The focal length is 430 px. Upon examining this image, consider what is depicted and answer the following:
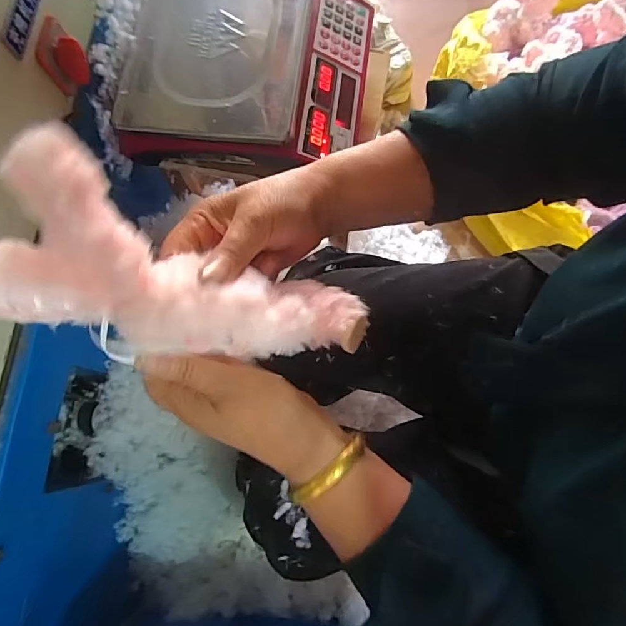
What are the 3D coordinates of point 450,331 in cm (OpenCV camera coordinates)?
(13.9, 1.9, 42.9)

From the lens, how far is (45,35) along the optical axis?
1.535 ft

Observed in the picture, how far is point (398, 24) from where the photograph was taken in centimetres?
116.4

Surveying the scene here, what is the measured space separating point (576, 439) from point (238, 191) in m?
0.237

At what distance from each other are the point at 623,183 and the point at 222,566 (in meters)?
0.833

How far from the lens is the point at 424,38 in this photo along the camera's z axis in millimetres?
1168

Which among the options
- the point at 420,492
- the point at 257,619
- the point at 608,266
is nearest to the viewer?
the point at 608,266

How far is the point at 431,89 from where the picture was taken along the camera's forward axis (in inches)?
13.34

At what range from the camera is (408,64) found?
1.091m

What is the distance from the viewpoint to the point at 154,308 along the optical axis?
223mm

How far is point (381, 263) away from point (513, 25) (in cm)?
93.7

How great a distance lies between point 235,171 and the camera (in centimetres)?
62.2

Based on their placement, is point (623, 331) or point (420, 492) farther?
point (420, 492)

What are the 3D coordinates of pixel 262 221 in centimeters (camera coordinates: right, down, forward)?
(-3.0, -5.5, 25.9)

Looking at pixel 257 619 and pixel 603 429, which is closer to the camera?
pixel 603 429

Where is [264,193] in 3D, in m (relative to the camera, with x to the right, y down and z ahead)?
(-0.030, -0.075, 0.268)

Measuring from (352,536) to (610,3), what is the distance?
122.7 centimetres

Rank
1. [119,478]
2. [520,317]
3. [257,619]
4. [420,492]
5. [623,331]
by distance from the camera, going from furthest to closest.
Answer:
[257,619] > [119,478] > [520,317] > [420,492] > [623,331]

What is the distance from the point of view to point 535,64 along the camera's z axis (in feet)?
3.229

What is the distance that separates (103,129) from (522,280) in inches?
20.44

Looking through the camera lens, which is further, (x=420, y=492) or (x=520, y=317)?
(x=520, y=317)

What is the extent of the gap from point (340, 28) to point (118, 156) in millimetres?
359

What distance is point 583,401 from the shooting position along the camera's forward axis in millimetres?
213
